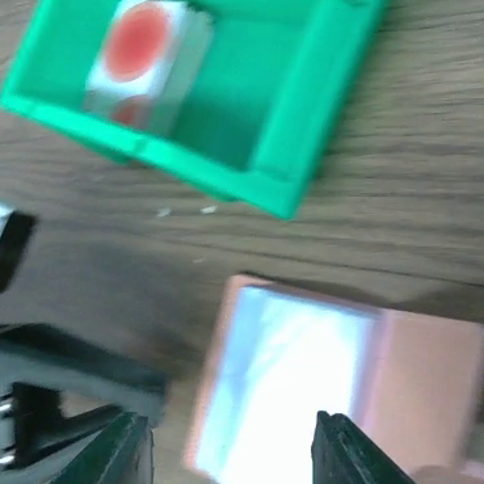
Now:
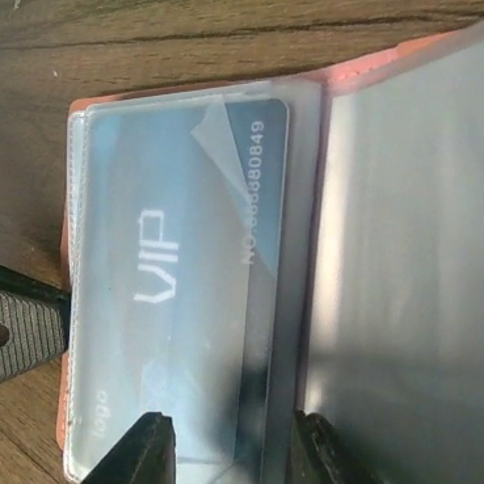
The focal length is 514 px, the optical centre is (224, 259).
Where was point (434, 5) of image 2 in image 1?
[423, 272]
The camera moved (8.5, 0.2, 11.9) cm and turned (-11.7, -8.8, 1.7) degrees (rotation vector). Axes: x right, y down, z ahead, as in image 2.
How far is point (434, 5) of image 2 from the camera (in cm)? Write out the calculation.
In image 1: (423, 272)
Lens distortion: small
Corrected for the turn = (423, 272) rotated by (11.7, 8.8, -1.7) degrees = (524, 155)
Disparity in y = 155 - 5 = 150 px
Pixels from centre = 155 - 259 = -104 px
Depth = (focal length * move down - pixels from centre * move ahead) / disparity = (514 * 0.2 - (-104) * 11.9) / 150 = (102.8 - (-1237.6)) / 150 = 1340.4 / 150 = 8.9 cm
